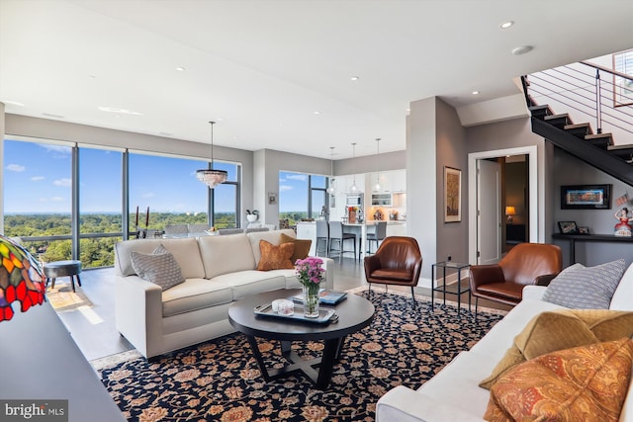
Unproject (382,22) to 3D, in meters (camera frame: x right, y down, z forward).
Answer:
(0.60, -1.73, 2.99)

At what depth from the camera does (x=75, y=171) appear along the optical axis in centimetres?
662

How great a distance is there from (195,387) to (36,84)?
4741 millimetres

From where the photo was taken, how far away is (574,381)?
87cm

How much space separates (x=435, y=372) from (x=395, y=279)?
5.02 feet

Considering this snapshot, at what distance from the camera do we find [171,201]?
805 cm

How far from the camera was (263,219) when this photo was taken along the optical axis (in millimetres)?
9008

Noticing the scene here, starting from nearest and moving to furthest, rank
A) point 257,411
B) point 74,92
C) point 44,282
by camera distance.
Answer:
1. point 44,282
2. point 257,411
3. point 74,92

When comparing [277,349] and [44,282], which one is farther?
[277,349]

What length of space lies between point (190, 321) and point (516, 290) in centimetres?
302

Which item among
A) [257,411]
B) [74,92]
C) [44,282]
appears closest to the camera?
[44,282]

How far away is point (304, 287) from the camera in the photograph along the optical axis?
2301 millimetres

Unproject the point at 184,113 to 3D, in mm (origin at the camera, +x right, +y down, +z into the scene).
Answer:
(-2367, -1755, 5848)

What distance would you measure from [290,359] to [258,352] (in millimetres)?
344

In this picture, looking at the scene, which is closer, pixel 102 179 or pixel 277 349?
pixel 277 349

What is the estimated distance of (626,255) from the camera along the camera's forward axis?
520cm

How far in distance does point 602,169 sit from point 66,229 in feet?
30.6

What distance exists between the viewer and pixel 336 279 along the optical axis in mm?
5605

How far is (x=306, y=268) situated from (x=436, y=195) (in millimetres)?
3425

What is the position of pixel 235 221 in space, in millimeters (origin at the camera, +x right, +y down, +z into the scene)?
(-2268, 306, 9180)

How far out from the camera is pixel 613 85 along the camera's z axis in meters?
4.84

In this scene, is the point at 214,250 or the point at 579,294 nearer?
the point at 579,294

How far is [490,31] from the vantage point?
3.15m
